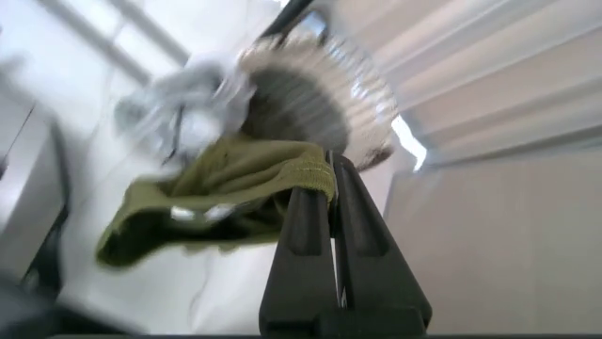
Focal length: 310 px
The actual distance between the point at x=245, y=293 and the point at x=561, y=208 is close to 0.998 m.
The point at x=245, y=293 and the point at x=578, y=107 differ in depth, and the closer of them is the point at x=245, y=293.
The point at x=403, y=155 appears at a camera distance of 1.547 m.
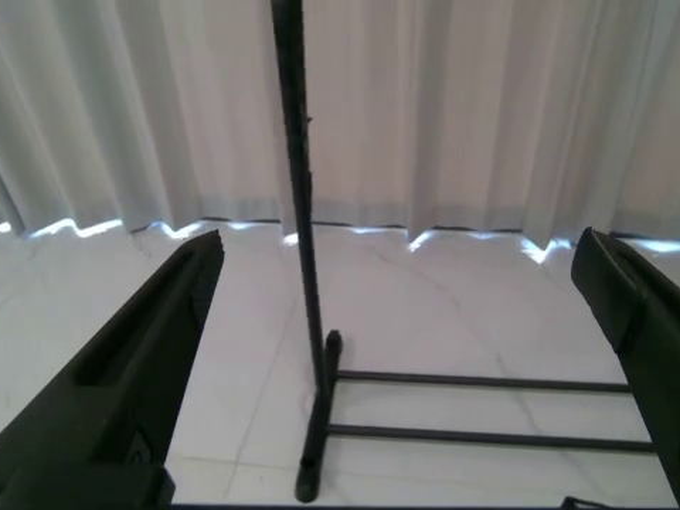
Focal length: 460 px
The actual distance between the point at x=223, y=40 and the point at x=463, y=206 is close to 0.859 m.
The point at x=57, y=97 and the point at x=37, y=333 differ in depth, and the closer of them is the point at x=37, y=333.
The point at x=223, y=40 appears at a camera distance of 1.271 m.
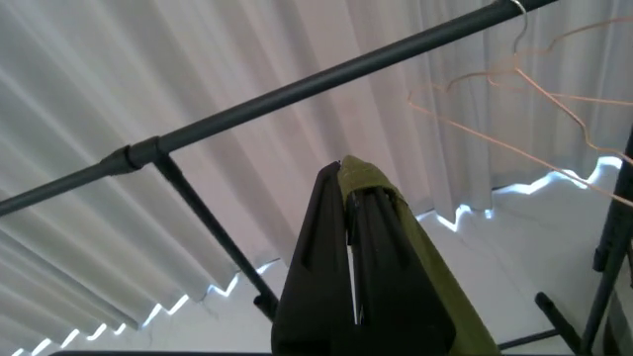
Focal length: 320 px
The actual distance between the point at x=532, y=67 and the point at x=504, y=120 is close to 0.207 m.
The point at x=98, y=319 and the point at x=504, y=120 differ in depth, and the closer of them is the point at x=504, y=120.
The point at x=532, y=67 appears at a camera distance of 1.124 m.
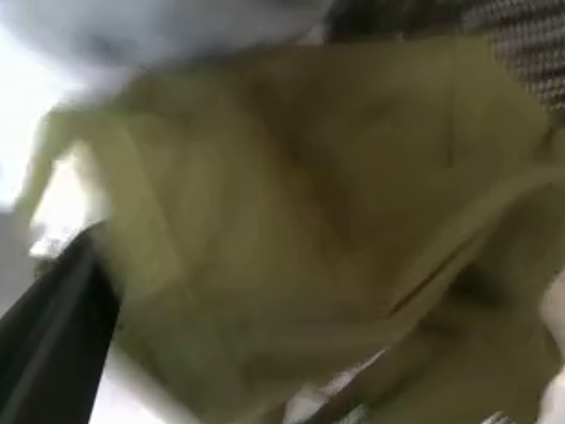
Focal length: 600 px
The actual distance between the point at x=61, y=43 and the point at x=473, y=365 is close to 0.134 m.
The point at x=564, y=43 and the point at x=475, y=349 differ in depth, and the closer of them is the point at x=475, y=349.
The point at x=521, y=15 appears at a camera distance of 0.581 m.
